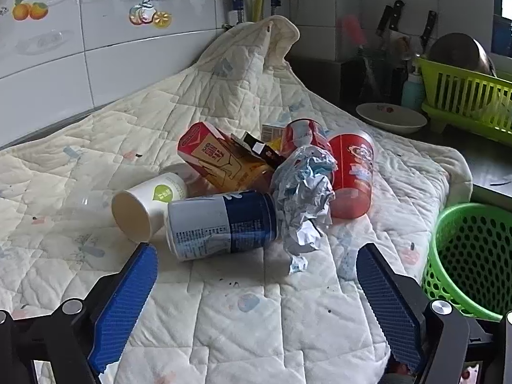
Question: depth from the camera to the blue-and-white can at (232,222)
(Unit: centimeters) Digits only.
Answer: 28.3

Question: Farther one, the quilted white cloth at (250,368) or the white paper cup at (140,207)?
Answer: white paper cup

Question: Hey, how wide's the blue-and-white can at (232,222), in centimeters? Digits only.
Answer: 6.3

